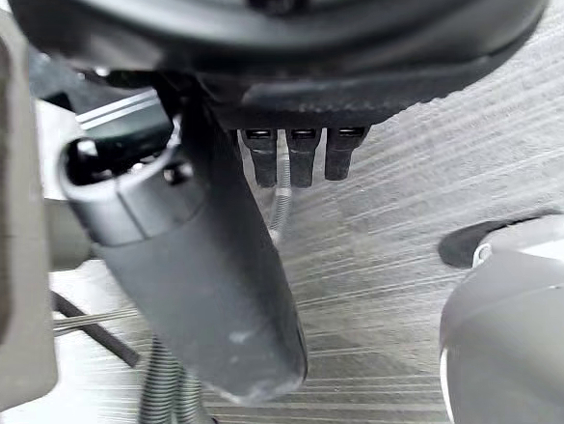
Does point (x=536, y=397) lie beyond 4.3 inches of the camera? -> yes
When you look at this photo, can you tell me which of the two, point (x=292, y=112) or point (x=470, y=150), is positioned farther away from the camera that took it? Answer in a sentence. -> The farther one is point (x=470, y=150).
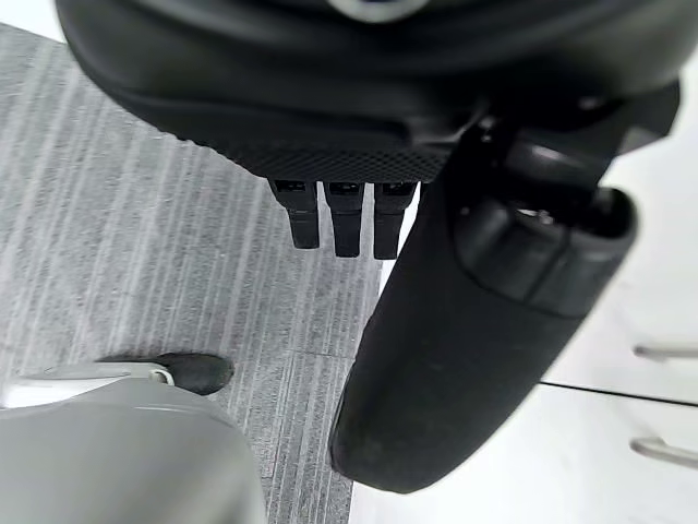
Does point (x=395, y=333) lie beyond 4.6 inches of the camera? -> no
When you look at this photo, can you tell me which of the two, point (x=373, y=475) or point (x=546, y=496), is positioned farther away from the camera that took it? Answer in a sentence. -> The farther one is point (x=546, y=496).
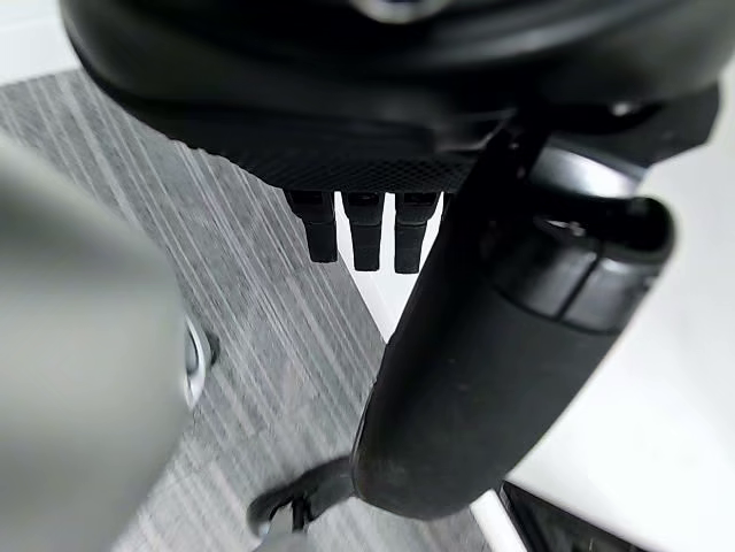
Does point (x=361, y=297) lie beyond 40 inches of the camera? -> no
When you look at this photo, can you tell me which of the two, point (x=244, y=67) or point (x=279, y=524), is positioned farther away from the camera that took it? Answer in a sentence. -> The farther one is point (x=279, y=524).
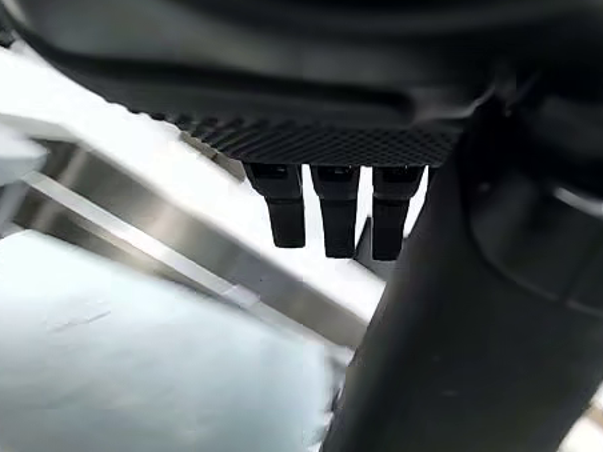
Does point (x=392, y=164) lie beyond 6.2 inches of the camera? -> no
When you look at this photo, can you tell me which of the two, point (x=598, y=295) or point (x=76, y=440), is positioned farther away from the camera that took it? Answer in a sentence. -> The farther one is point (x=76, y=440).
